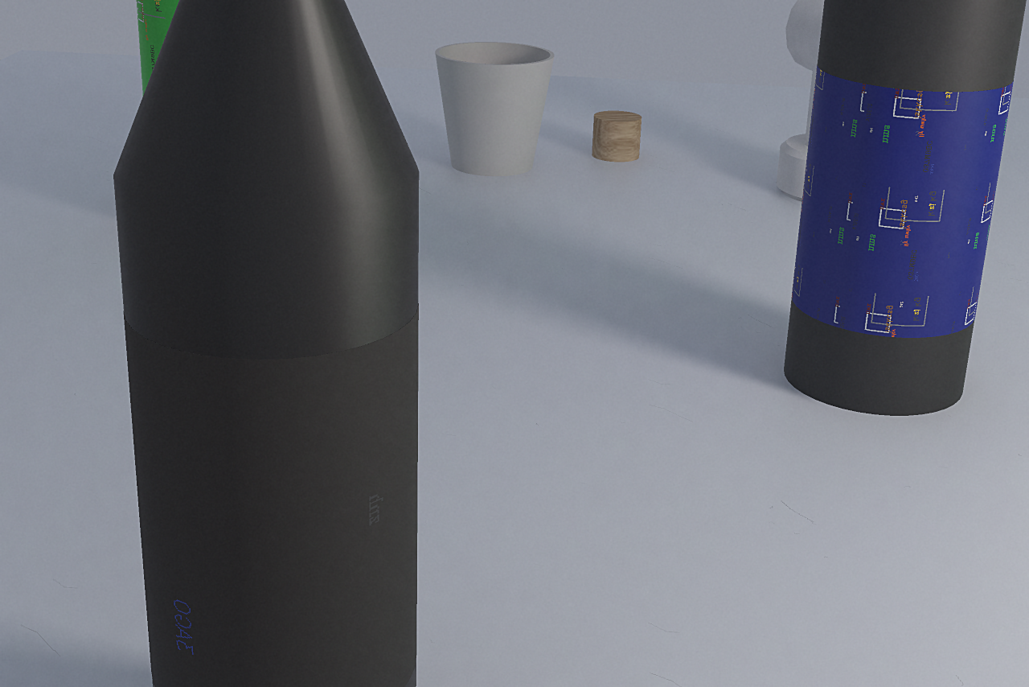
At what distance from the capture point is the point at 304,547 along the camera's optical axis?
365mm

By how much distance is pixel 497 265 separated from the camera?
868mm

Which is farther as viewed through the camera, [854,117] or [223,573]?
[854,117]

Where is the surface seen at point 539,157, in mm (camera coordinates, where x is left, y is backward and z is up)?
(-19, -1103, 142)

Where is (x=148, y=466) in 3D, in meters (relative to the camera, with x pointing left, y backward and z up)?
(0.094, -0.371, -0.031)

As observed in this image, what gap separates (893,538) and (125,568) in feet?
0.980

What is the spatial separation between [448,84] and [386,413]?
692mm

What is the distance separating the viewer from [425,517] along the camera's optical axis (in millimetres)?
580

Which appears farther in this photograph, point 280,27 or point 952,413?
point 952,413

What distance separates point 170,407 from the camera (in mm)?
355

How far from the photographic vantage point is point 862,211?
2.147 feet

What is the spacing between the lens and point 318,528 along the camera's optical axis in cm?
36.5

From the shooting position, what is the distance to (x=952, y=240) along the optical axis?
655 mm

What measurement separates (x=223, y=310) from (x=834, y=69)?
393 millimetres

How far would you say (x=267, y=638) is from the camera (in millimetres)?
374

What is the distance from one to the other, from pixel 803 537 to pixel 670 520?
0.053 metres

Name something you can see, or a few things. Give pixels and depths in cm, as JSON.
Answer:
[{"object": "cup", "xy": [493, 104], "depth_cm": 102.0}]

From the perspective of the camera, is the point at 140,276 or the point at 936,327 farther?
the point at 936,327
